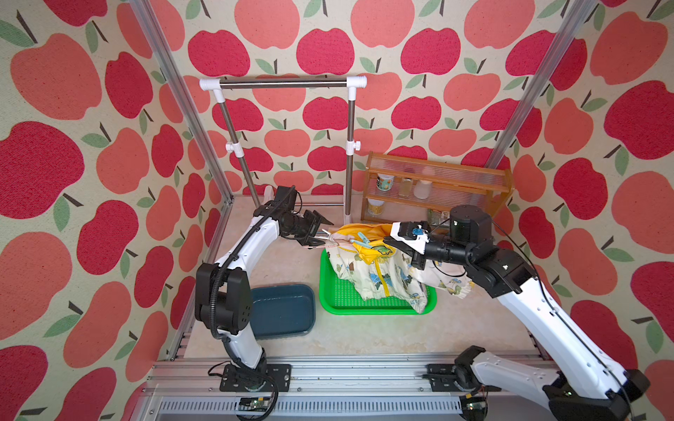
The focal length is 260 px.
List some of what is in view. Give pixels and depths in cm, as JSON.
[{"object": "small glass jar", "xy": [406, 182], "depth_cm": 97.0}, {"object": "white plastic bottle", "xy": [422, 188], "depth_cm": 100.8}]
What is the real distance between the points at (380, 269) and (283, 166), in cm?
63.3
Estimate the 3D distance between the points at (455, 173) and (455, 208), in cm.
48.8
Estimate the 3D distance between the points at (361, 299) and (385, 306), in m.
0.085
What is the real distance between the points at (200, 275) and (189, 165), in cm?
65.9
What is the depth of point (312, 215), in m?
0.776
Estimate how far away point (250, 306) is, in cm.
51.8
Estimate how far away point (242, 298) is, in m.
0.476
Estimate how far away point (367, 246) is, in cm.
68.0
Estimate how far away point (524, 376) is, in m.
0.519
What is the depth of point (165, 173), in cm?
80.8
